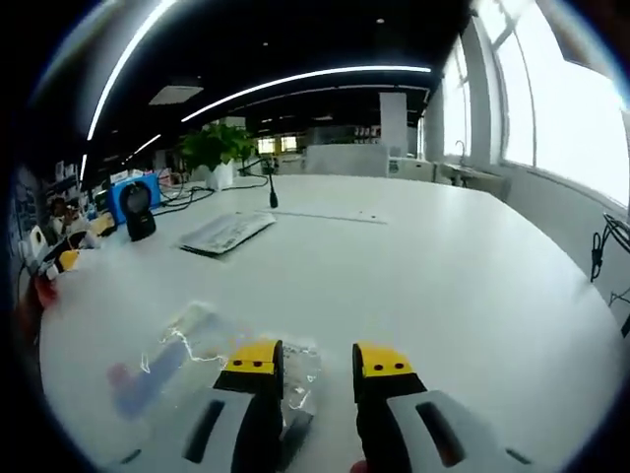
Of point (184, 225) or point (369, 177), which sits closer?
point (184, 225)

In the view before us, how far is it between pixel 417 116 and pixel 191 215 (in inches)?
249.25

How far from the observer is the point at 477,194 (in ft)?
2.18

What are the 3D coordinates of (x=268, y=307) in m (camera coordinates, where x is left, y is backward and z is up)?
(0.055, -0.184, -0.060)

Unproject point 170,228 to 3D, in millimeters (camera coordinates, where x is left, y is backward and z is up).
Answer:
(380, -403, 38)

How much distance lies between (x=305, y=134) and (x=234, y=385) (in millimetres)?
5762

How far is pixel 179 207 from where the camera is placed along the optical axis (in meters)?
0.59

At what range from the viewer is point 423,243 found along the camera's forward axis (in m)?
0.29

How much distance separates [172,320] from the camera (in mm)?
156

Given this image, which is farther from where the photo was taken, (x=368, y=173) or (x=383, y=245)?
(x=368, y=173)

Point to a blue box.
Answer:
[117, 202]

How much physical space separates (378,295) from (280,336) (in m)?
0.10

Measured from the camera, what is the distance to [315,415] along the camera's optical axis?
0.309 feet

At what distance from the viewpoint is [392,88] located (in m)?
3.75

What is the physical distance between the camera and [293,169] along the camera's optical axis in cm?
399.3

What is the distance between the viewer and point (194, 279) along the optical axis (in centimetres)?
22.2

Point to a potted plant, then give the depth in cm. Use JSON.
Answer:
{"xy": [217, 148], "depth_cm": 71.0}

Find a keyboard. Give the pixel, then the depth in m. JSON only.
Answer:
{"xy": [226, 232], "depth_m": 0.320}

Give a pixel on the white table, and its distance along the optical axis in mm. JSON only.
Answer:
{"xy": [443, 275], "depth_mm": 217}

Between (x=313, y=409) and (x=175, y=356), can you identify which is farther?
(x=175, y=356)

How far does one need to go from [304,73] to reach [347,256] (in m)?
4.19
